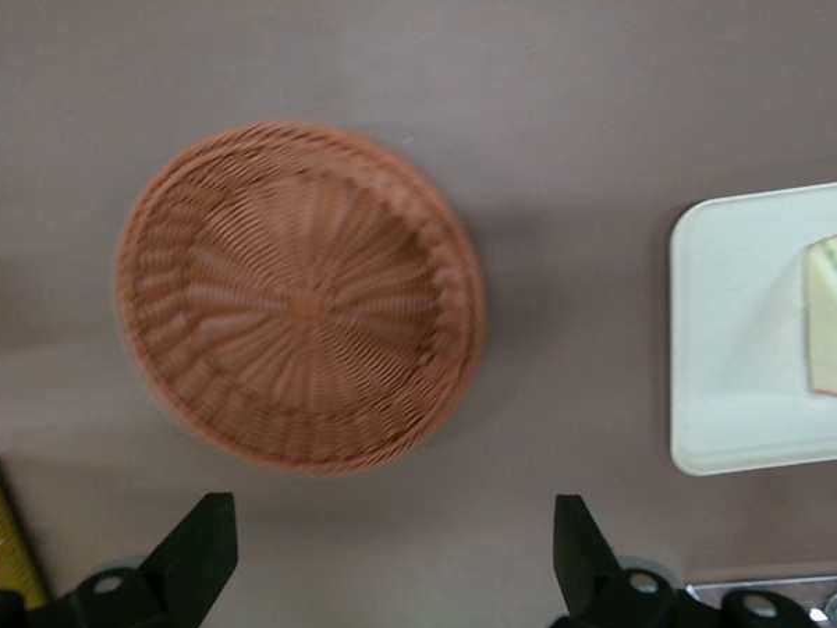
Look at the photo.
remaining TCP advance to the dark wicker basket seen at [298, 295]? The dark wicker basket seen at [298, 295] is 12.2 inches ahead.
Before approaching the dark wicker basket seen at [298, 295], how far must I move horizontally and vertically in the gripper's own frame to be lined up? The sideways and vertical offset from the gripper's axis to the dark wicker basket seen at [298, 295] is 4.2 inches to the left and 1.2 inches up.
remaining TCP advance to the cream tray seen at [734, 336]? The cream tray seen at [734, 336] is 12.8 inches ahead.
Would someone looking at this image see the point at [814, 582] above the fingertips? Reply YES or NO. NO.
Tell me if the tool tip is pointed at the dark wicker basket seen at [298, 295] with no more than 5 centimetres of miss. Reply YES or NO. NO
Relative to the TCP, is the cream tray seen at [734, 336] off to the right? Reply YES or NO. YES
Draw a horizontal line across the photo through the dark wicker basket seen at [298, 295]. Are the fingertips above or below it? The fingertips appear below the dark wicker basket seen at [298, 295] in the photo.
